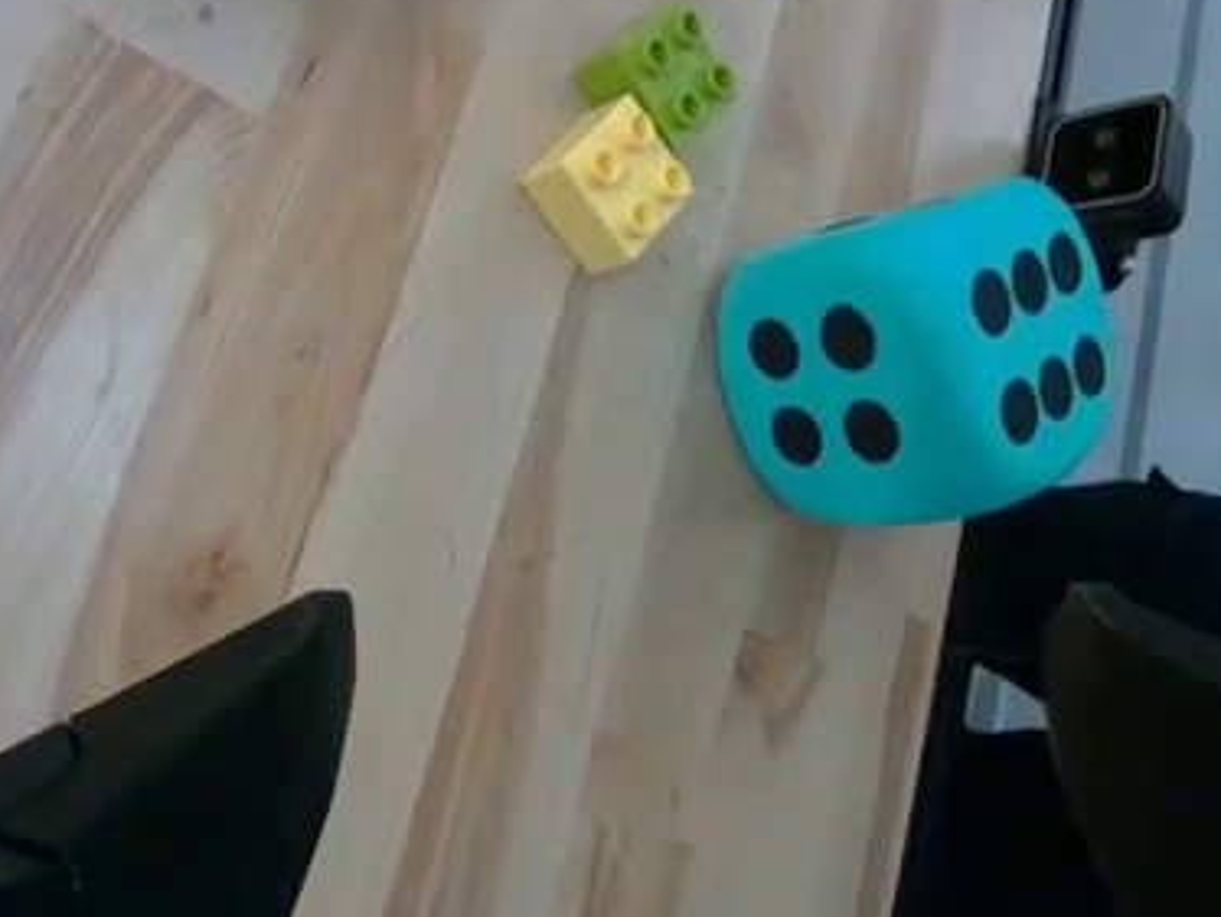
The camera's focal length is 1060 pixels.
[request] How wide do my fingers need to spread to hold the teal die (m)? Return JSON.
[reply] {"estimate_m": 0.107}
